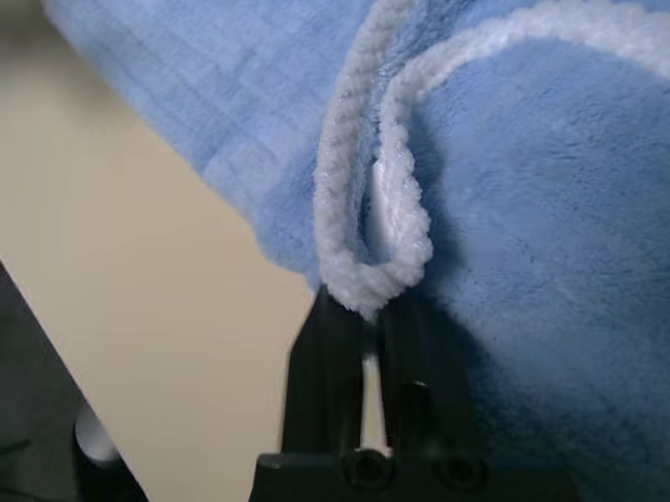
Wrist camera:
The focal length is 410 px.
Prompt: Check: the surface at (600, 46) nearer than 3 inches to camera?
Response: nope

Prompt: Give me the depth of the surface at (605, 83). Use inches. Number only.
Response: 4.5

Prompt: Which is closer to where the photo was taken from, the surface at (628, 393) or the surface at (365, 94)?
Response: surface at (628, 393)

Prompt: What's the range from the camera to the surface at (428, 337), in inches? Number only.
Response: 4.0

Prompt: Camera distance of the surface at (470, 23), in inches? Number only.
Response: 5.1

